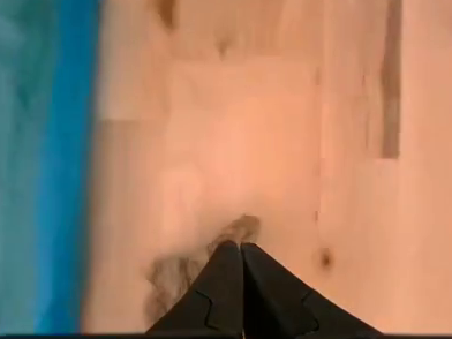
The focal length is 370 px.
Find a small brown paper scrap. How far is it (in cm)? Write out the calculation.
Position in the image: (185, 268)
Edge pixels: (150, 295), (249, 216)
Apparent size = √((249 - 150)² + (295 - 216)²) = 127 px
True size ≈ 7.1 cm
Depth = focal length × true size / apparent size = 370 × 7.1 / 127 = 20.7 cm
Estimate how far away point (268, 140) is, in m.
0.212
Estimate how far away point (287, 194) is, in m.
0.208
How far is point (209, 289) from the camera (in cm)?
7.3
